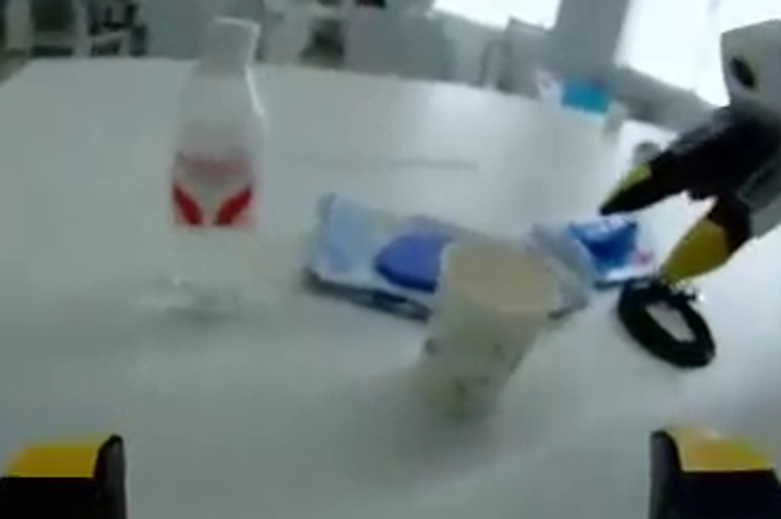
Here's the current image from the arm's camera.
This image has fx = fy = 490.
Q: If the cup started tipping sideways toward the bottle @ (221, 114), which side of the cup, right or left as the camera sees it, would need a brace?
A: left
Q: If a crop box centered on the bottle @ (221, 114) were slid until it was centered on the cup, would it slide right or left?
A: right
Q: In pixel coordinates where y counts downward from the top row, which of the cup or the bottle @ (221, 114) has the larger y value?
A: the cup
